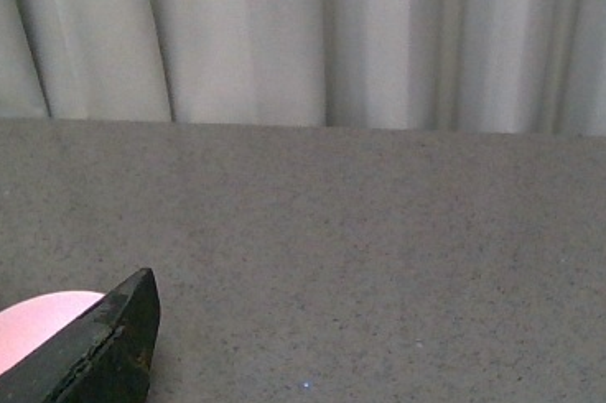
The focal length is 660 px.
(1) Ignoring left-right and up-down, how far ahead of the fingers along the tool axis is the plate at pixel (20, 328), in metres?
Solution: 0.235 m
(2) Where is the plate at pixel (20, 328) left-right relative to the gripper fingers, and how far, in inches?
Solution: left: 9.3 in
